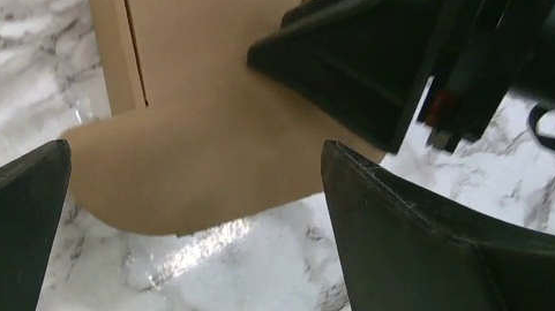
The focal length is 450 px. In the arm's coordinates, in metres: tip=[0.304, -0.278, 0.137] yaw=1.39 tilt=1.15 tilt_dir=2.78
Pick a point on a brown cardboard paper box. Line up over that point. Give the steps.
Brown cardboard paper box: at (205, 144)
Where the gripper would land: (156, 164)
Gap right in the image ≈ 0.023 m
Gap up in the image ≈ 0.009 m
Image right, in the arm's axes = (cos(yaw), sin(yaw)) = (cos(1.39), sin(1.39)) = (0.180, 0.984)
Image up, in the arm's axes = (-sin(yaw), cos(yaw)) = (-0.984, 0.180)
Move = gap right × image right + gap up × image up = 0.023 × (0.180, 0.984) + 0.009 × (-0.984, 0.180) = (-0.005, 0.024) m
New position = tip + move = (0.304, -0.278) + (-0.005, 0.024) = (0.299, -0.254) m
Distance to move = √((-0.005)² + 0.024²) = 0.025 m
Lined up before the move (within 0.02 m)? 0.025 ≥ 0.02, so no
